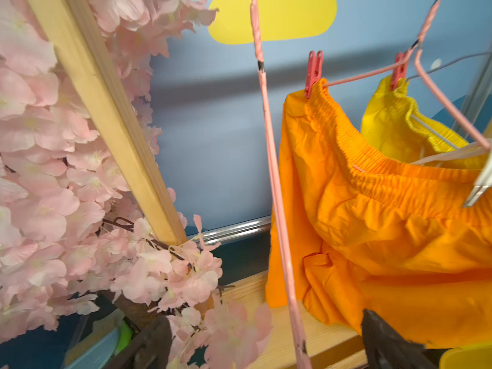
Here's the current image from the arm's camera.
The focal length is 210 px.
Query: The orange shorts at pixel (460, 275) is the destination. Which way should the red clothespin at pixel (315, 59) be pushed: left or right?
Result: Right.
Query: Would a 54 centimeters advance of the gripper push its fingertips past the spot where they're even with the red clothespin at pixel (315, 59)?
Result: Yep.
